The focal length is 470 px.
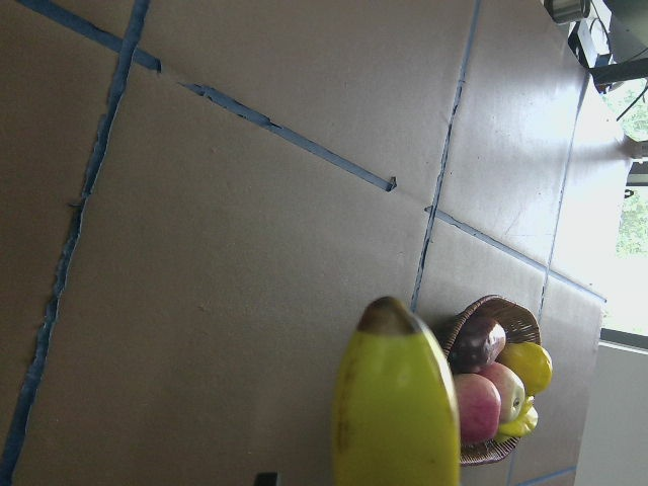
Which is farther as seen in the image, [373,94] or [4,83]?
[373,94]

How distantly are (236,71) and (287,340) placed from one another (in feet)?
0.787

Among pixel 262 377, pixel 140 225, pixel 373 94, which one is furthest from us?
pixel 373 94

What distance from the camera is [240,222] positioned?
0.393 m

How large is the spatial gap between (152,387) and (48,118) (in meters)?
0.199

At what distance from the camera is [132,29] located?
1.047 feet

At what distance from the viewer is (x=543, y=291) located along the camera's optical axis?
86.5 cm

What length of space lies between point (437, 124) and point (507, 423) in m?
0.413

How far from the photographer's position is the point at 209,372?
385mm

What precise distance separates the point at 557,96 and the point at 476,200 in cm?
32.8

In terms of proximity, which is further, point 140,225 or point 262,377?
point 262,377

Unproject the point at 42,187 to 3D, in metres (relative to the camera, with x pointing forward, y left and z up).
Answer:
(0.290, 0.175, 0.036)

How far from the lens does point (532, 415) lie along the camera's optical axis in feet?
2.306

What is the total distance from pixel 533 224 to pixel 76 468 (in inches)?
29.16

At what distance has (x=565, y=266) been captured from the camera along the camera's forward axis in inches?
36.72

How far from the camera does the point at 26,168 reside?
11.16 inches

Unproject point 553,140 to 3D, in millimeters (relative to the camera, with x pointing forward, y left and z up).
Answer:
(837, -407, 188)

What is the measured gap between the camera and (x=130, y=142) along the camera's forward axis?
1.066 feet

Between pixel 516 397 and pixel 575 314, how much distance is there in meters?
0.476

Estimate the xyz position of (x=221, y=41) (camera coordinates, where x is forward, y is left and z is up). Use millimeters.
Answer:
(367, 81, 160)

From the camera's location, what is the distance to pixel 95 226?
31.4 cm

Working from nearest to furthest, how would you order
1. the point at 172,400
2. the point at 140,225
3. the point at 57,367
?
1. the point at 57,367
2. the point at 140,225
3. the point at 172,400

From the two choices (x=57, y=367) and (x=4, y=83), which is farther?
(x=57, y=367)
